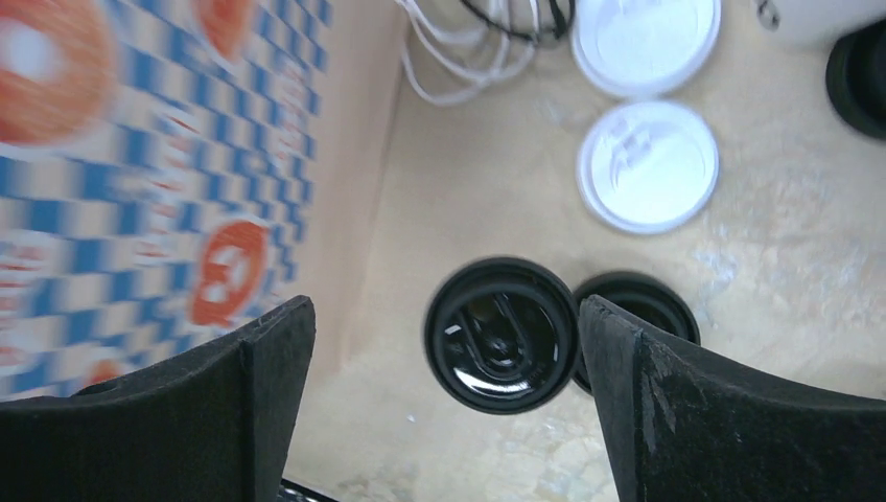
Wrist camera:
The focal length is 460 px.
**What does the white lid at column 647, row 167 measure across?
(a) 20.0 cm (b) 13.3 cm (c) 30.2 cm (d) 8.8 cm**
(d)

**Give me the range from the camera to the cardboard carrier.
(a) 16.7 cm (b) 176.2 cm (c) 80.4 cm (d) 36.7 cm**
(a)

**Who is nearer to the camera, the round black plastic lid at column 503, row 314 or the white lid at column 647, row 167?
(a) the white lid (b) the round black plastic lid**
(b)

